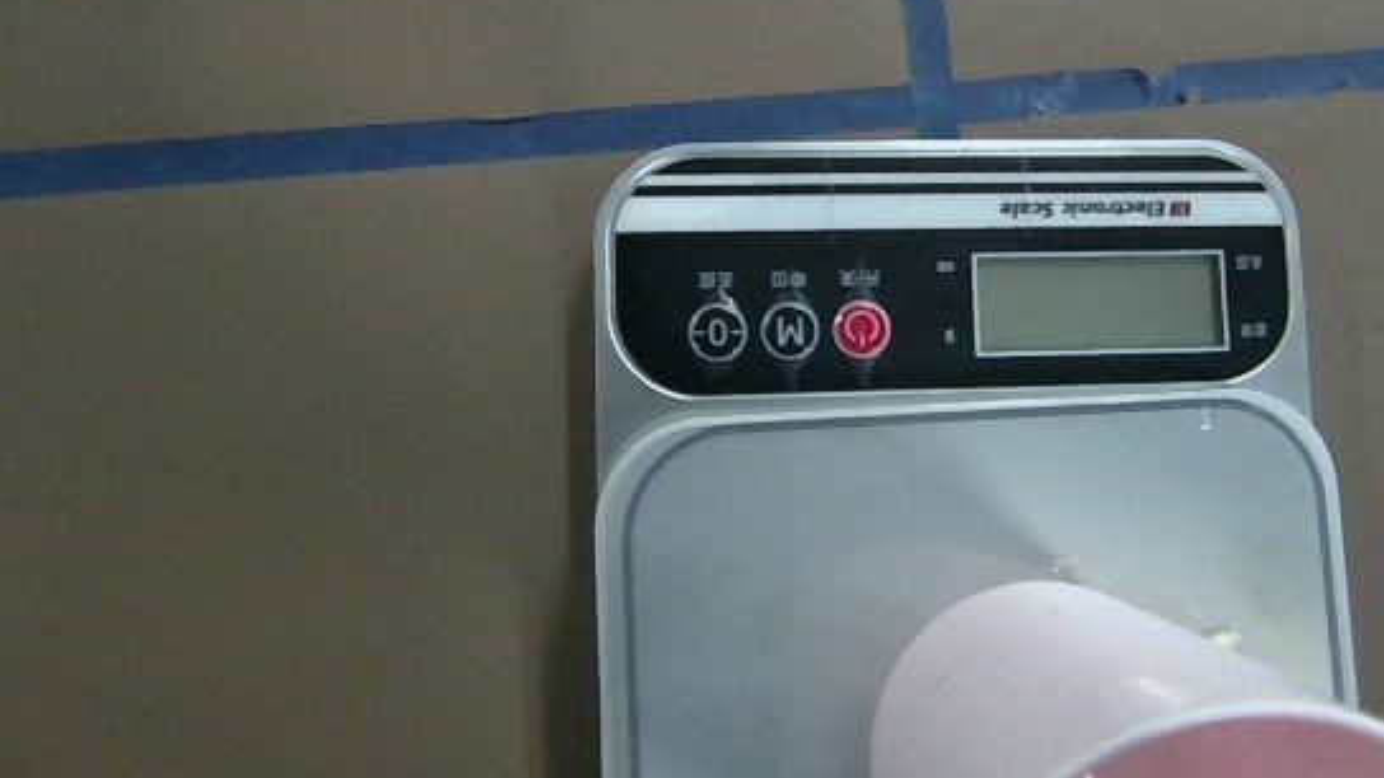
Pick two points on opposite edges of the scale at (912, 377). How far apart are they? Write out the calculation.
Physical span: about 14.2 cm
Edge pixels: (599, 525), (1337, 510)
Span in pixels = sqrt((1337 - 599)^2 + (525 - 510)^2) = 738 px
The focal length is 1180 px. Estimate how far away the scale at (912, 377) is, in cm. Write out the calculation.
Distance from the camera = focal length * physical span / span in pixels = 1180 * 14.2 / 738 = 22.7 cm
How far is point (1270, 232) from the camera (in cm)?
25.1
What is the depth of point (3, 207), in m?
0.24
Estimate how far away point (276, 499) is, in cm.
24.5
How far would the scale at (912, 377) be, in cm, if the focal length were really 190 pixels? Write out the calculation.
Distance from the camera = focal length * physical span / span in pixels = 190 * 14.2 / 738 = 3.7 cm
